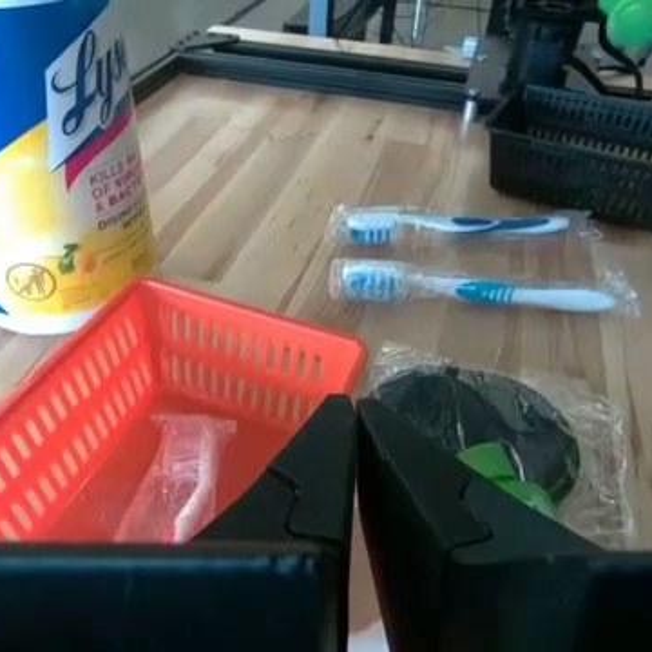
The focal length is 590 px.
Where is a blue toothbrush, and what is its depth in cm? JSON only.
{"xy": [386, 281], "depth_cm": 34.8}
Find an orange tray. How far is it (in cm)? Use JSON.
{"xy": [180, 352], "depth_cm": 27.6}
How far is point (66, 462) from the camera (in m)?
0.239
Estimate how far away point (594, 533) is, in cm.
23.8
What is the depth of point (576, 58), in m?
0.523
